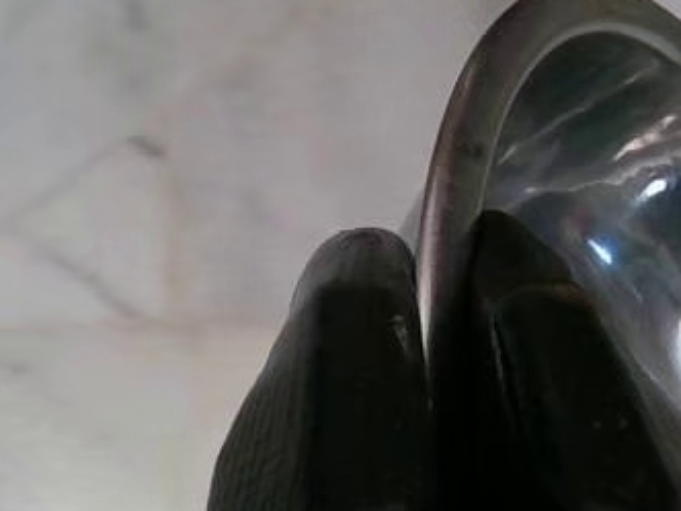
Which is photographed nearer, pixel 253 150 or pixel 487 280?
pixel 487 280

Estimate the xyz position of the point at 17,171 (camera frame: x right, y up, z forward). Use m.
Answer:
(-0.304, 0.080, 0.784)

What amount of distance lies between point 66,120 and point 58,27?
0.310ft

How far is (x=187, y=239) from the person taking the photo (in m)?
0.76

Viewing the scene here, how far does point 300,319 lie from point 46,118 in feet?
2.55

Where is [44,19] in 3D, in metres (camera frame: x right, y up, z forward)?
(-0.289, 0.230, 0.800)

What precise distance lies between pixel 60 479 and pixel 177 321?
6.28 inches

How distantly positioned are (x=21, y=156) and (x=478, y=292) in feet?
2.56

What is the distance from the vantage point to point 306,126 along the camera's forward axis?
2.538 feet

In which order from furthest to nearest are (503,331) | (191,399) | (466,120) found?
1. (191,399)
2. (466,120)
3. (503,331)

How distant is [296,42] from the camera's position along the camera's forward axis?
0.79 m

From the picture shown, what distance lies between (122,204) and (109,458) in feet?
0.74

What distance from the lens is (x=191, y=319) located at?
2.427ft

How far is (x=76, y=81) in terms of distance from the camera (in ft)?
2.60

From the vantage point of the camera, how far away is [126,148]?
0.78 metres

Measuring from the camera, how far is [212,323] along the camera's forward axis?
0.74 metres

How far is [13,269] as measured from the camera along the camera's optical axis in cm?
76.9

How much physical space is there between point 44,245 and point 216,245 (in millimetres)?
161

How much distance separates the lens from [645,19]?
14.9 cm

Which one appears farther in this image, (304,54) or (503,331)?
(304,54)

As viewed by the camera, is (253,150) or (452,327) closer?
(452,327)

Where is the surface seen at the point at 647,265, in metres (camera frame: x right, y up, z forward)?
(0.068, -0.002, 0.182)

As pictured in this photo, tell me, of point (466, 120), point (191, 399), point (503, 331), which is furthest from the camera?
point (191, 399)
